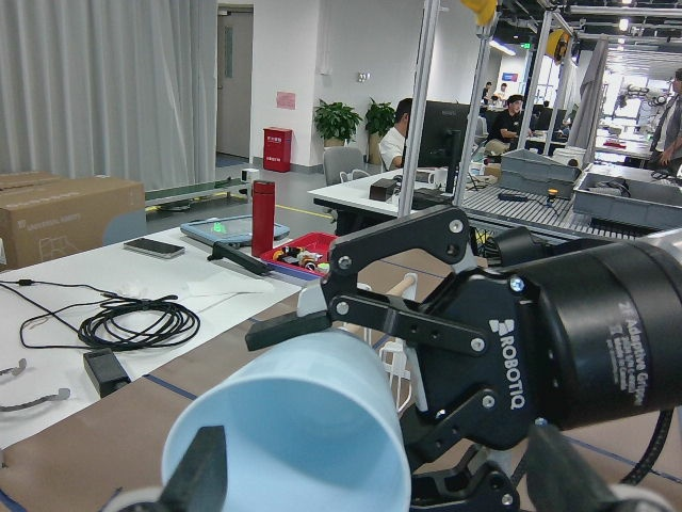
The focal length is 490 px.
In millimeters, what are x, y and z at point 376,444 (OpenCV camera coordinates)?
(13, 73, 195)

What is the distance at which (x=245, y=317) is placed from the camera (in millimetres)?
1094

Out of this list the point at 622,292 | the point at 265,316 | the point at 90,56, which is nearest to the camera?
the point at 622,292

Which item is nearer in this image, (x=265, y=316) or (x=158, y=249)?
(x=265, y=316)

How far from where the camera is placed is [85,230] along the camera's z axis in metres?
2.90

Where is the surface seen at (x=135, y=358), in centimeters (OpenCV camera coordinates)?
(-38.0, 18.4, 90.3)

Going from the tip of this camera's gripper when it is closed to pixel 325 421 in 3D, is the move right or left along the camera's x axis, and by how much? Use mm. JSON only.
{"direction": "left", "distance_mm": 20}

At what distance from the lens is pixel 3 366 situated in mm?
840

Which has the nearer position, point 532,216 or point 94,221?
point 532,216

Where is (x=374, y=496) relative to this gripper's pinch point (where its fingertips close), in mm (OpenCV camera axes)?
(-1, 27, 15)

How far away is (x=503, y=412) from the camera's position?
0.22m

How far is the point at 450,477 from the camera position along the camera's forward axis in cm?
23.1

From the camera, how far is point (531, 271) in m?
0.21

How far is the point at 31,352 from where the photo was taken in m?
0.89

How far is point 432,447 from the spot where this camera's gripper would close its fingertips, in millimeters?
72

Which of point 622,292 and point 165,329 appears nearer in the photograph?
point 622,292

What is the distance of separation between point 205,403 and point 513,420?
132mm

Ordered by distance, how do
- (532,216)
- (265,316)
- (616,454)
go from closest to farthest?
(616,454)
(265,316)
(532,216)

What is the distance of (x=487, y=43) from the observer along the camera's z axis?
1805 millimetres

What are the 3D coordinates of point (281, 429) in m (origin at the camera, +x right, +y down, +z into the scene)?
(-0.026, 0.071, 0.205)

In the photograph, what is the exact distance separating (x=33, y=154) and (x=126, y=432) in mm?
3420

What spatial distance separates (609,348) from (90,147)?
4134 mm

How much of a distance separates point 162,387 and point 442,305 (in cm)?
60.0

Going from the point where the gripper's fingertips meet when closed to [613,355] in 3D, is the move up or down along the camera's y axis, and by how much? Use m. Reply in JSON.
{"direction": "up", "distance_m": 0.019}

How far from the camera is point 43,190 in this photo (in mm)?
2874

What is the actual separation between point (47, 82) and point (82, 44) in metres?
0.39

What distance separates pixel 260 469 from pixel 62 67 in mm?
3985
